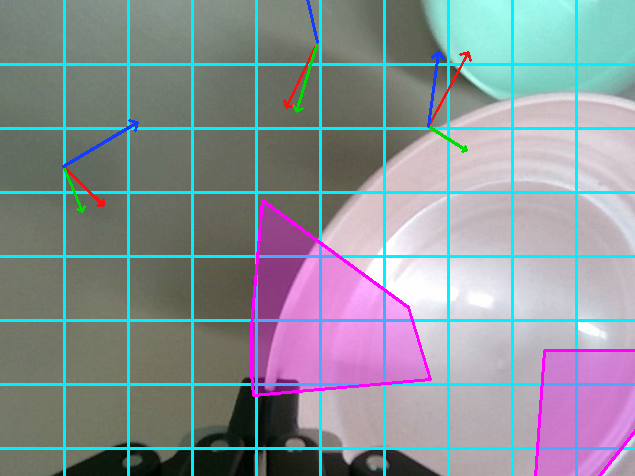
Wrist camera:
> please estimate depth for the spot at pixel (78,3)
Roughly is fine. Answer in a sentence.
Its depth is about 29 centimeters.
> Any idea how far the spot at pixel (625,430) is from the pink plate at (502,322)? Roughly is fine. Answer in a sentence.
They're about 7 centimeters apart.
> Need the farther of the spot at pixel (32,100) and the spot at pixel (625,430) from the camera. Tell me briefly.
The spot at pixel (32,100), by depth.
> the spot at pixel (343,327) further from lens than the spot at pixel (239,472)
yep
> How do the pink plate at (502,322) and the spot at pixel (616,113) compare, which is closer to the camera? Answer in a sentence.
The spot at pixel (616,113) is the nearer one.
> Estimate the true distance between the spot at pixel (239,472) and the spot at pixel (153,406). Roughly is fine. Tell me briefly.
Best guess: 31 centimeters.
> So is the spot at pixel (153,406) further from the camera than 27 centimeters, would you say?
yep
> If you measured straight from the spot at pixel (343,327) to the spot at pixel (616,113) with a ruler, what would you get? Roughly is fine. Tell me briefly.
About 11 centimeters.
